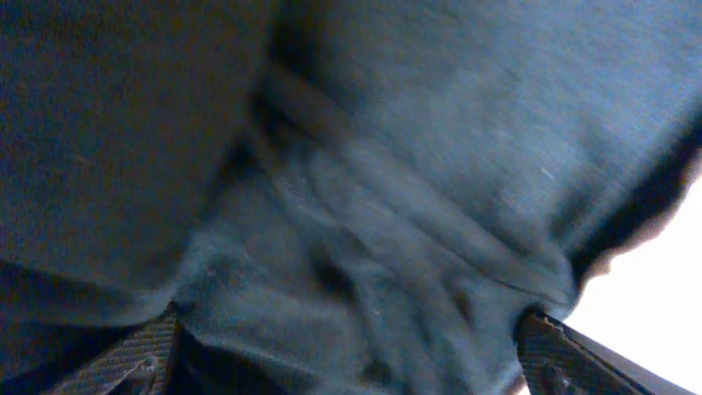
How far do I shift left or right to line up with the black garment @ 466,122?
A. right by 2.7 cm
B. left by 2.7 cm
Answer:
A.
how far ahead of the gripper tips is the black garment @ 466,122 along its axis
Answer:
1.1 cm
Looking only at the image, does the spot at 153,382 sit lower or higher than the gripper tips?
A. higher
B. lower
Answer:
B.
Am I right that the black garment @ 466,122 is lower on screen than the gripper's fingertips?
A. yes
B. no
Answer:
B.
